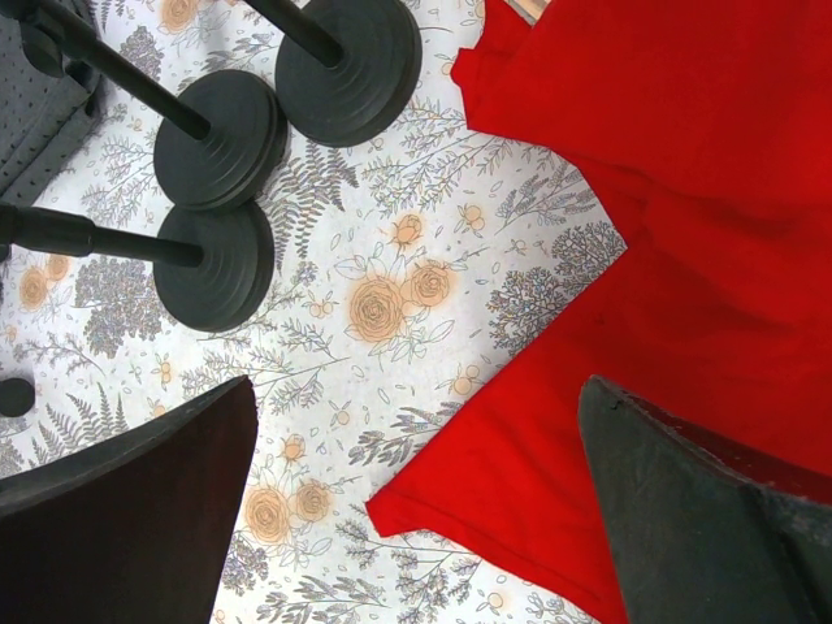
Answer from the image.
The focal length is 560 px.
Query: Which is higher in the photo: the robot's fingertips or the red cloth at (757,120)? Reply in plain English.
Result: In the photo, the red cloth at (757,120) appears higher than the robot's fingertips.
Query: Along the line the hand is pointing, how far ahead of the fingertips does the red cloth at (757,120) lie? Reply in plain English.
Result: Around 11.2 centimeters forward.
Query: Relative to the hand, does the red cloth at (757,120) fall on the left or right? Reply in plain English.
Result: Should be right.
